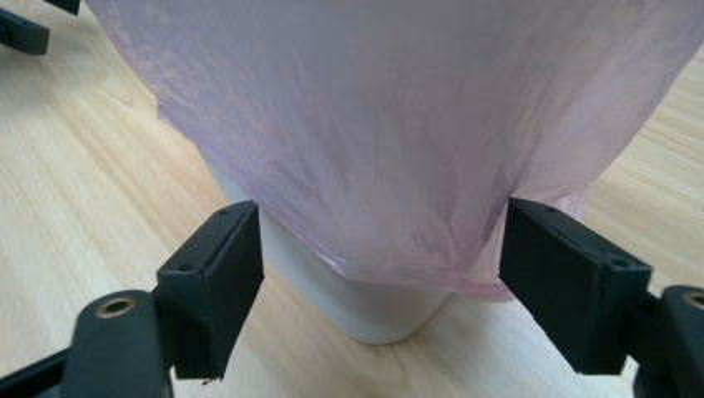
The distance from the camera to the spot at (x=163, y=221) is 19.9 centimeters.
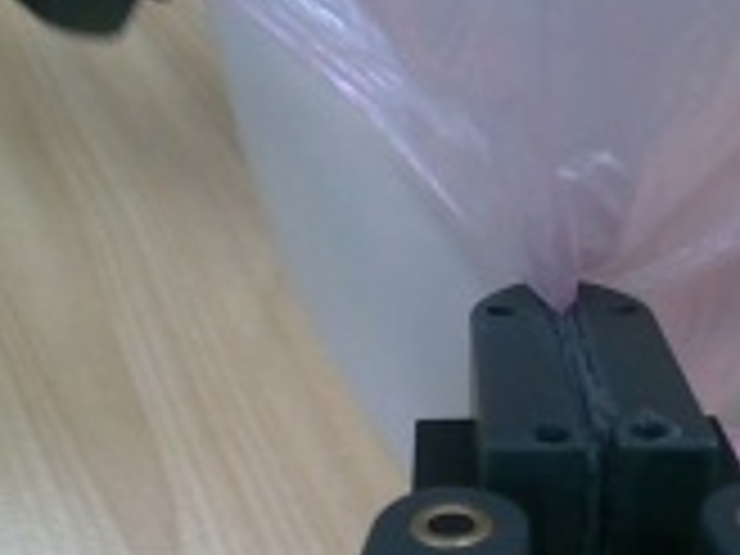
The distance from the camera to the spot at (x=615, y=349) is 9.5 centimeters.
